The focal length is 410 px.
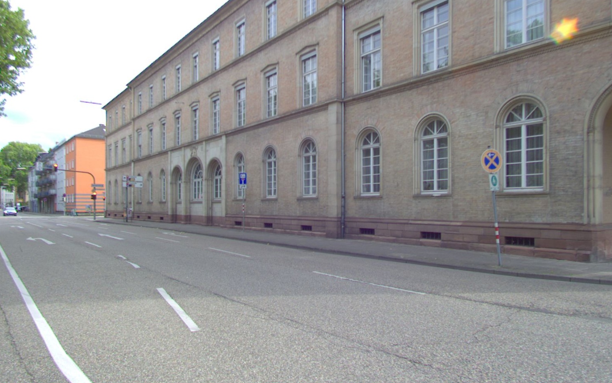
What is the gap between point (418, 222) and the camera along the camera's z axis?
49.3 feet

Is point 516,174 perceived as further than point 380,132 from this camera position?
No

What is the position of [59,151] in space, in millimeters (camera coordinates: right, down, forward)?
(-46387, -7267, 75701)

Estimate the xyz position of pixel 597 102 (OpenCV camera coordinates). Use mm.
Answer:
(7539, -2241, 10948)

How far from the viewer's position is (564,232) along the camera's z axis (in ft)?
37.4

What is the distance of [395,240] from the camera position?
15.7 metres

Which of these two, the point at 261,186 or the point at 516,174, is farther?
the point at 261,186

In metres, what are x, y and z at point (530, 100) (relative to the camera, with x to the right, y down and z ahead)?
(6.63, -2.60, 12.42)

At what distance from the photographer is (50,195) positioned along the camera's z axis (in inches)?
3069

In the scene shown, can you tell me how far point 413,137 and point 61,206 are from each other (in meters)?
76.4

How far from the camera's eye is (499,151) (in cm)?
1050

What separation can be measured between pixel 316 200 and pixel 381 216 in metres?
3.64

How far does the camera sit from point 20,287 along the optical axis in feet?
24.9

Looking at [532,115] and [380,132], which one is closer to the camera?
[532,115]

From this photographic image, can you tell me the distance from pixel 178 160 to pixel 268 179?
479 inches

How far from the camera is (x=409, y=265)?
11.2 meters

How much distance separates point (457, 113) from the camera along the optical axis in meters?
14.0

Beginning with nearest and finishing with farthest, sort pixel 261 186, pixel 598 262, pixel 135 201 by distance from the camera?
pixel 598 262, pixel 261 186, pixel 135 201

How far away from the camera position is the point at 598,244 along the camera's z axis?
10874 mm

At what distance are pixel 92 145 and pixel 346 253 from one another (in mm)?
63629

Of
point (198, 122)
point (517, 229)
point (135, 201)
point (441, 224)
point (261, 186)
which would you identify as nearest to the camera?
point (517, 229)

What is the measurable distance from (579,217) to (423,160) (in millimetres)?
5341

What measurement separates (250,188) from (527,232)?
15.0 metres
